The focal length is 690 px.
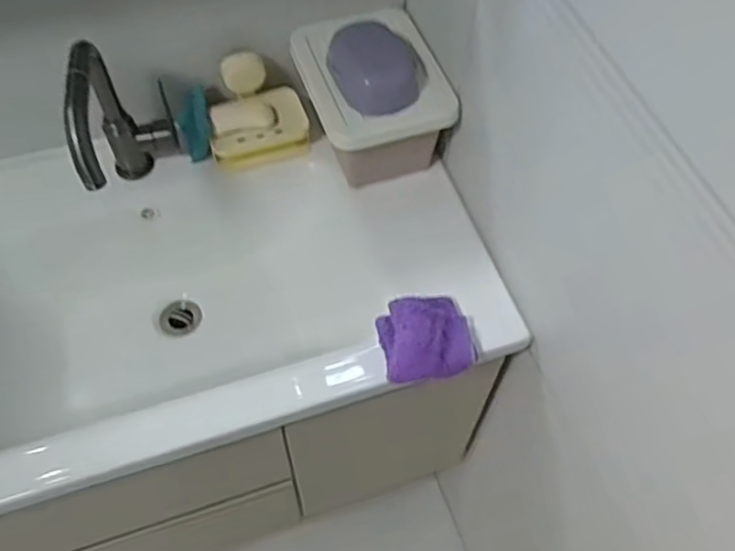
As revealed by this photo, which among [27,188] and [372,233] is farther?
[372,233]

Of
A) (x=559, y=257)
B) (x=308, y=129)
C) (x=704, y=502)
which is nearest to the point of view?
(x=704, y=502)

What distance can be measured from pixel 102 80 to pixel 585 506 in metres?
0.741

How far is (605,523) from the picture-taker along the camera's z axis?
769 mm

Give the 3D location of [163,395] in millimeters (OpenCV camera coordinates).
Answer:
(-291, 172, 985)

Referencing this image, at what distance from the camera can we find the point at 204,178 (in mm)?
949

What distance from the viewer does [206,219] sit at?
0.960 m

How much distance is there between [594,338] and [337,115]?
39.7 cm

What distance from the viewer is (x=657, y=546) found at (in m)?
0.725

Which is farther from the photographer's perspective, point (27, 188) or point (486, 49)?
point (27, 188)

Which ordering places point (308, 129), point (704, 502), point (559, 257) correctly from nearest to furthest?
point (704, 502), point (559, 257), point (308, 129)

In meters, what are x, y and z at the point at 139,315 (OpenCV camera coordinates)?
(-0.307, 0.054, 0.935)

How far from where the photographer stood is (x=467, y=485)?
1.418m

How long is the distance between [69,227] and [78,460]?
436mm

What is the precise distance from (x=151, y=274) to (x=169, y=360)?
0.125 metres

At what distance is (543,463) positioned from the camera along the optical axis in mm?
836

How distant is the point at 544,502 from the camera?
0.846 meters

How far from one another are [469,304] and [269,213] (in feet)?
1.019

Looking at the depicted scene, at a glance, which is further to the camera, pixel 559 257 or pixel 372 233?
pixel 372 233

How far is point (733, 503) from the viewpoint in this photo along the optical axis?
0.671 meters

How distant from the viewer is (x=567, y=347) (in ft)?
2.604

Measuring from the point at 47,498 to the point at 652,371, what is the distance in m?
0.889

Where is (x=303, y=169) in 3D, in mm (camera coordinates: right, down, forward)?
(-87, -144, 943)
